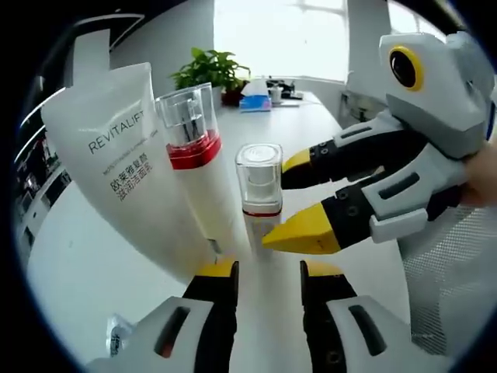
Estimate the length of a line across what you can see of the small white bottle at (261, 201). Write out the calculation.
Physical size ≈ 2.6 cm
Edge pixels: (242, 201), (282, 201)
Apparent size = 282 - 242 = 40 px
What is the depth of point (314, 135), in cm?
42.9
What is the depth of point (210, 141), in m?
0.10
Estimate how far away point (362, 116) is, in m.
1.54
